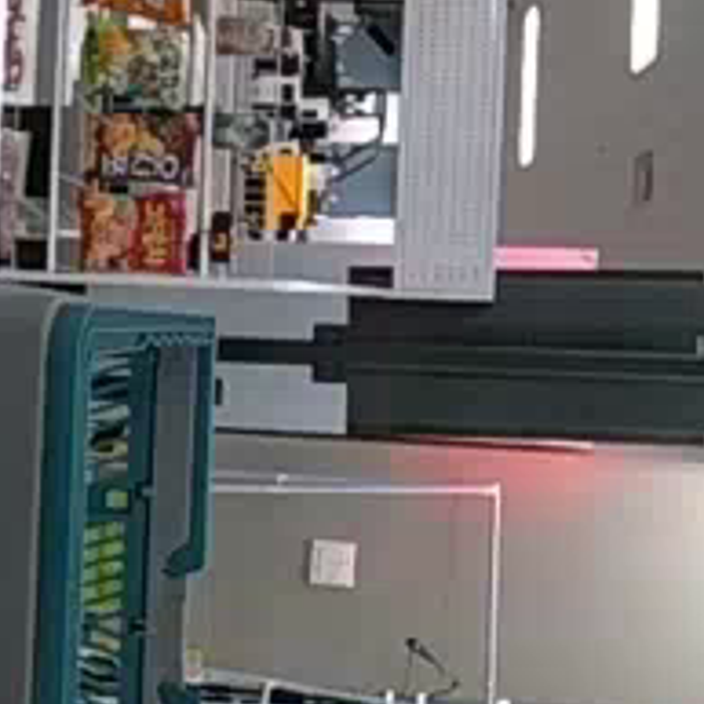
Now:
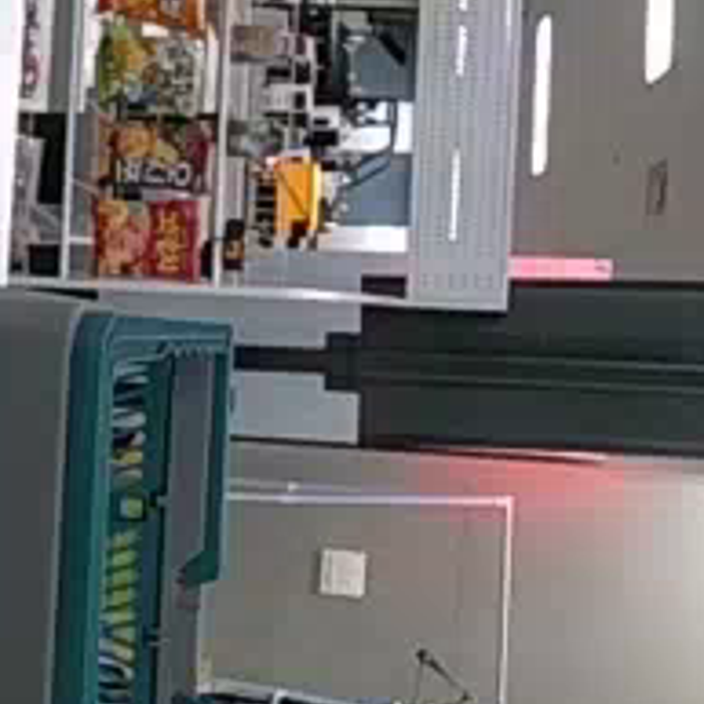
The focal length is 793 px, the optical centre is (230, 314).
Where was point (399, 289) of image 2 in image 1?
[386, 281]
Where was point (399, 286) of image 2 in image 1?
[386, 277]
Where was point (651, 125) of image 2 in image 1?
[636, 116]
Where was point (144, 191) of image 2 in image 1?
[130, 184]
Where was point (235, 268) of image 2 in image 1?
[222, 260]
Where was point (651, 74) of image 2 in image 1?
[636, 65]
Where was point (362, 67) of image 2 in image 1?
[351, 59]
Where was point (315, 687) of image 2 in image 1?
[307, 677]
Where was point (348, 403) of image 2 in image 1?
[335, 393]
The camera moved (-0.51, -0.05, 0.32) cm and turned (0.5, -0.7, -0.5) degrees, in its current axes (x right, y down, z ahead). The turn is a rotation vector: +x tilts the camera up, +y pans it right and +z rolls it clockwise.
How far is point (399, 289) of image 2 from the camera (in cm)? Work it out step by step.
Match in image 1: (386, 281)
Lens distortion: small
Corrected for the turn = (386, 281) rotated by (-0.5, 0.7, 0.5) degrees = (396, 289)
Disparity in x = 396 - 399 = -3 px, too small to triangulate
Depth ~ 162.7 cm
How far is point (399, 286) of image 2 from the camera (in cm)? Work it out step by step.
Match in image 1: (386, 277)
Lens distortion: small
Corrected for the turn = (386, 277) rotated by (-0.5, 0.7, 0.5) degrees = (396, 285)
Disparity in x = 396 - 399 = -3 px, too small to triangulate
Depth ~ 164.6 cm
